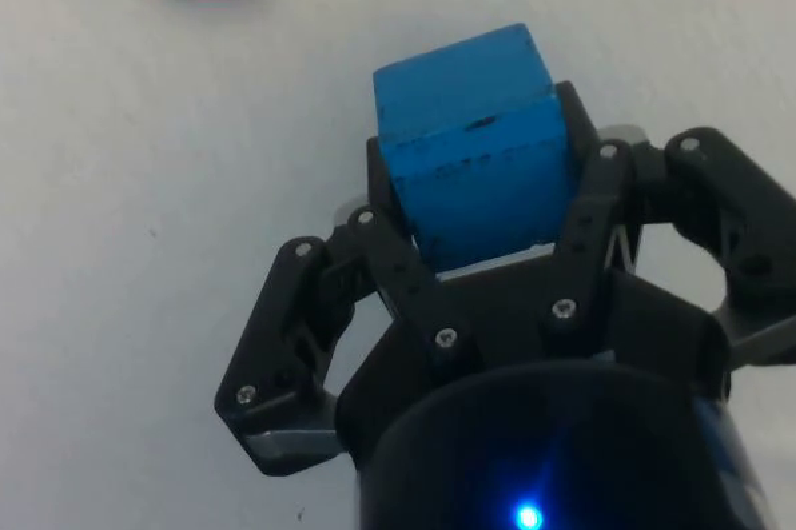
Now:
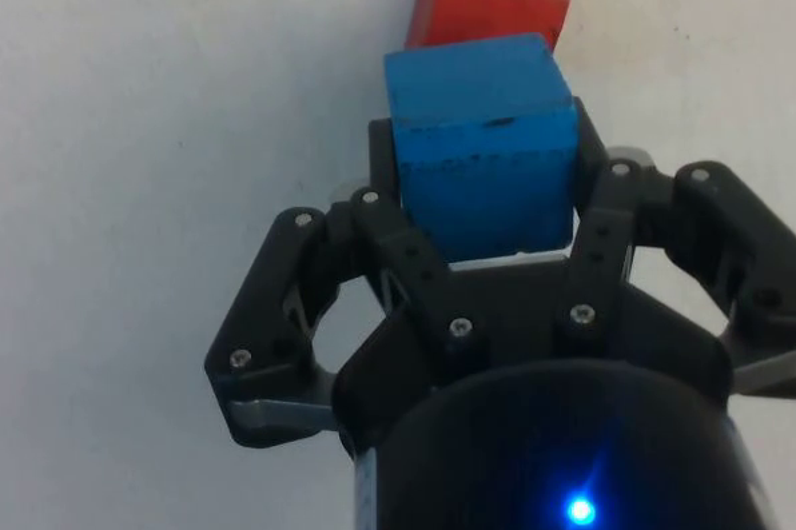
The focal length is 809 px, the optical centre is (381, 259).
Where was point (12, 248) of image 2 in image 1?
out of view
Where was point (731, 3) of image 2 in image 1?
out of view
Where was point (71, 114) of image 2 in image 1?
out of view
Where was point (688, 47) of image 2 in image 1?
out of view
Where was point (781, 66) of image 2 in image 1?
out of view
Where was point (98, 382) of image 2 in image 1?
[39, 345]
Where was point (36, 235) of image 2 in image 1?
out of view
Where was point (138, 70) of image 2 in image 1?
out of view
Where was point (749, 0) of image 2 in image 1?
out of view
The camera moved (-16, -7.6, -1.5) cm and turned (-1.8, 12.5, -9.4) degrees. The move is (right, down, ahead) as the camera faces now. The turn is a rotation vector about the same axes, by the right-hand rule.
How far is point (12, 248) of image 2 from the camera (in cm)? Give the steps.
Same point in image 1: out of view, so can't triangulate
Depth by eye ≈ 40.8 cm
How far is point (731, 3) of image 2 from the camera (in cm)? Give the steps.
Same point in image 1: out of view, so can't triangulate
Depth by eye ≈ 34.0 cm
